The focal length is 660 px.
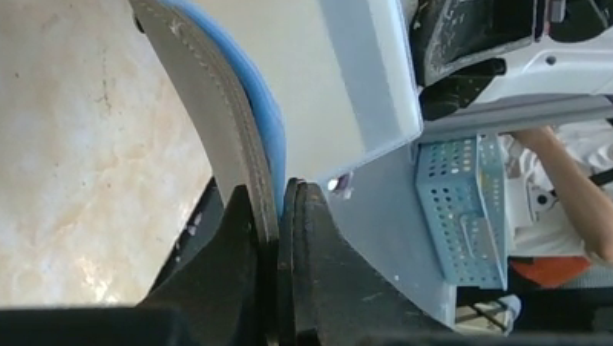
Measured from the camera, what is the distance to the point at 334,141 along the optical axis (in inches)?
8.06

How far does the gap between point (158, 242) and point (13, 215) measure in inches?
3.97

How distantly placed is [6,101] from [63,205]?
0.170 feet

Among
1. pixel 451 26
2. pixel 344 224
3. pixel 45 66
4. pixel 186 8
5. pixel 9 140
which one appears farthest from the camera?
pixel 344 224

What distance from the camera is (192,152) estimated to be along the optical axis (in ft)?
1.277

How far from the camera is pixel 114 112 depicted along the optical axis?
1.057 feet

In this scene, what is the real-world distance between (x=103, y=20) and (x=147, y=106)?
0.171 feet

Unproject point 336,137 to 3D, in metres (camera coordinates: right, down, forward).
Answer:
(0.009, -0.011, 0.204)

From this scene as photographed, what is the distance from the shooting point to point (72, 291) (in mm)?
284

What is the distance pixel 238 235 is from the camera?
11.2cm

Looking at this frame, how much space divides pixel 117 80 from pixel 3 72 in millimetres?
74

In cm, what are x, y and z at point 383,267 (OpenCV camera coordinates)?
(8.0, 9.7, 70.9)

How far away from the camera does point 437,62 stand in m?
0.215

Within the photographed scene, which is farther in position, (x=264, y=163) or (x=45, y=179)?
(x=45, y=179)

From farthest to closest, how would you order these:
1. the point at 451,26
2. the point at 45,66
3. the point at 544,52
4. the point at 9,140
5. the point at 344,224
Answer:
1. the point at 344,224
2. the point at 544,52
3. the point at 45,66
4. the point at 9,140
5. the point at 451,26

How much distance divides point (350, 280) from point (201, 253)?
0.024 meters

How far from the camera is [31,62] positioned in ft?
0.893

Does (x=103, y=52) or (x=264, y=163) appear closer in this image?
(x=264, y=163)

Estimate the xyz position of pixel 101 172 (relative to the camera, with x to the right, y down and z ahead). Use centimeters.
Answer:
(-9.7, -0.1, 31.0)

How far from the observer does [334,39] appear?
18.6cm

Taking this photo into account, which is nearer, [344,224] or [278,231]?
[278,231]

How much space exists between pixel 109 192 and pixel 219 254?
8.90 inches

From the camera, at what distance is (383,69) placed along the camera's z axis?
7.82 inches
